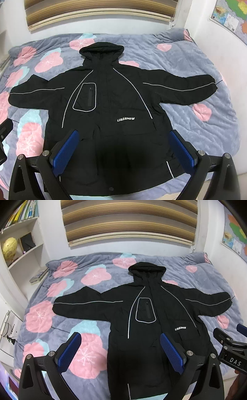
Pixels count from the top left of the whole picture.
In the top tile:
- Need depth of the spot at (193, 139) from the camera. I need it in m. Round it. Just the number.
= 0.40
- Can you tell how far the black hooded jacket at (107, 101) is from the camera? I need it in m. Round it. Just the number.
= 0.47
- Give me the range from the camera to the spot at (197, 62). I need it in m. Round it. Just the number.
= 0.59
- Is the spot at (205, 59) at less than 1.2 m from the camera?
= yes
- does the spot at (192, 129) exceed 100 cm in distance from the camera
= no
